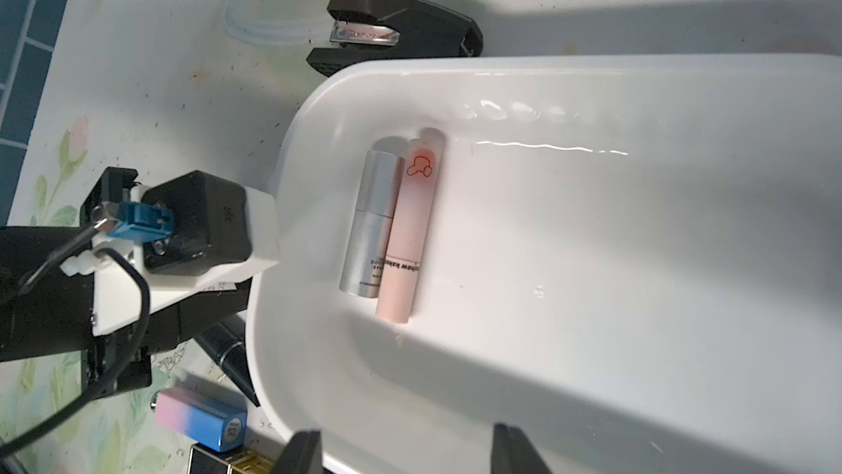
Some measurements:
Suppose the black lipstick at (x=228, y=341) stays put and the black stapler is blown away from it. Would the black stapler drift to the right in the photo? Yes.
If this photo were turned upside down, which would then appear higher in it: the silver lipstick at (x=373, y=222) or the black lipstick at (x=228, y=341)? The black lipstick.
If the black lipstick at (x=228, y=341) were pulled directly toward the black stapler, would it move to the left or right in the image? Right.
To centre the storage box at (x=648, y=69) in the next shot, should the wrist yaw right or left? Right.
